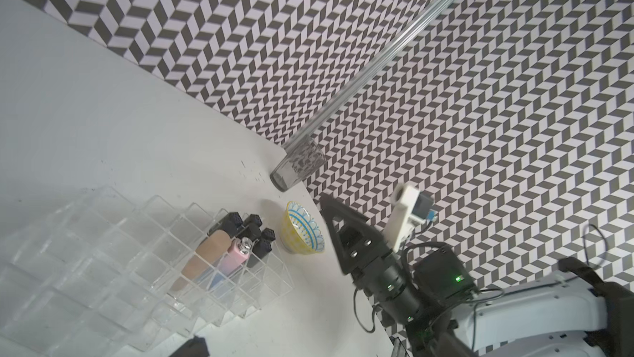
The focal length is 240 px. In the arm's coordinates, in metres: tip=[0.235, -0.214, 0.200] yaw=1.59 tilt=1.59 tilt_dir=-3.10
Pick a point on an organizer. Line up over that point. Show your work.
Organizer: at (81, 287)
Going straight down, the gripper lands: below the image
Offset right in the image: about -0.087 m
Offset up in the image: about 0.093 m
Image right, in the arm's axes = (cos(yaw), sin(yaw)) = (cos(1.59), sin(1.59)) = (-0.019, 1.000)
Image up, in the arm's axes = (-sin(yaw), cos(yaw)) = (-1.000, -0.019)
Move = offset right * image right + offset up * image up = -0.087 * (-0.019, 1.000) + 0.093 * (-1.000, -0.019) = (-0.091, -0.089) m
Goal = tip + move = (0.235, -0.214) + (-0.091, -0.089) = (0.144, -0.303) m
Length of the move = sqrt((-0.091)^2 + (-0.089)^2) = 0.127 m
Lined up to begin with (within 0.02 m)? 0.127 >= 0.02, so no
